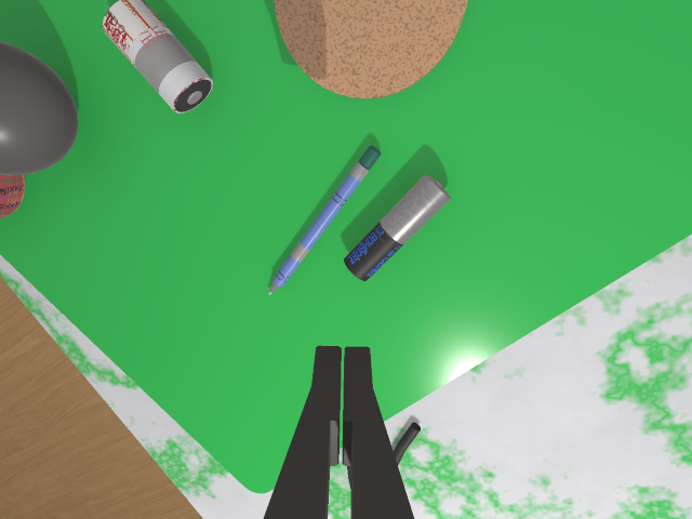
Say the depth of the ball seen at (32, 114).
=> Approx. 7.6 inches.
Which lies at the greater depth: the pen seen at (325, 216) or the spot at pixel (24, 389)?
=> The spot at pixel (24, 389).
Say the depth of the battery seen at (397, 227).
=> Approx. 8.0 inches.
what's the real distance the ball seen at (32, 114) to the battery seen at (397, 227)
=> Approx. 7.4 inches.
How far back from the lens is the spot at pixel (624, 1)?
=> Approx. 6.7 inches.
What's the depth of the spot at pixel (64, 310) in this frame?
=> Approx. 11.4 inches.
Any idea how far the spot at pixel (24, 389) is from the pen seen at (325, 216)?
=> Approx. 71.0 inches.
In this photo, does the spot at pixel (199, 517) lie less than 38 inches from the point the shot was taken from? Write 1 for yes and 0 for no.
=> 0
